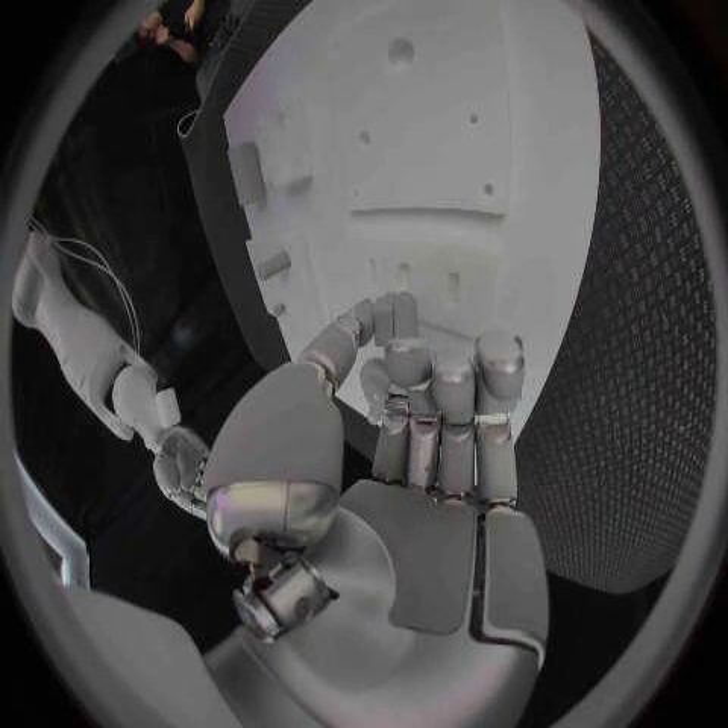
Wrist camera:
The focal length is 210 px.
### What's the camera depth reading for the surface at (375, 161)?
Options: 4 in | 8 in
4 in

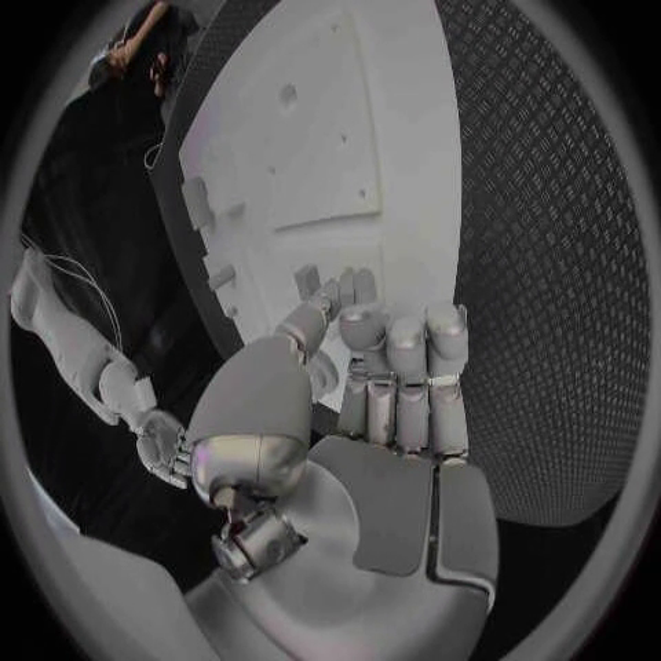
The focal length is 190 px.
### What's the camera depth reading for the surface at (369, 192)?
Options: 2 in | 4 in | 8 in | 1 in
4 in

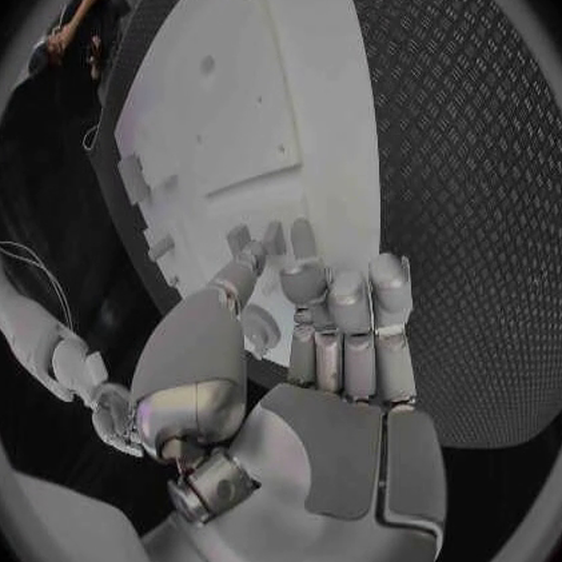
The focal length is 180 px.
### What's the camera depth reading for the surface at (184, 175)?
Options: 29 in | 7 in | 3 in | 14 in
7 in

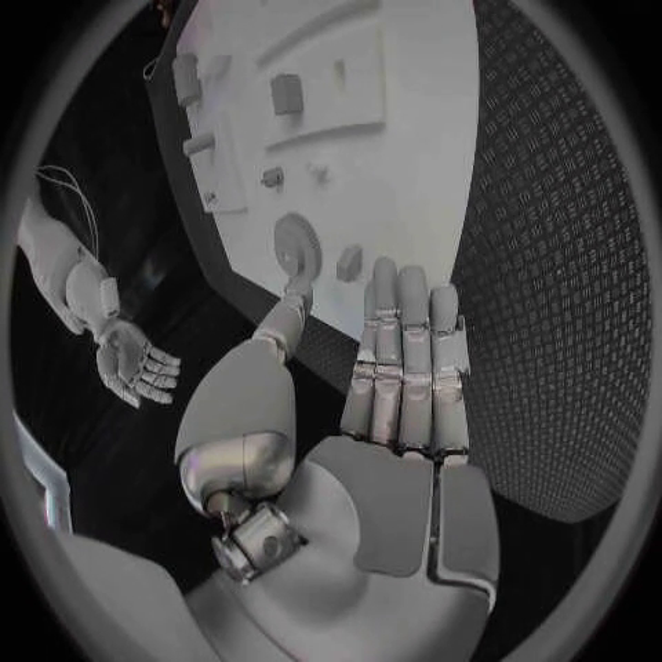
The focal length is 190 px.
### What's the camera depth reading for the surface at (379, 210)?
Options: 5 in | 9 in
5 in

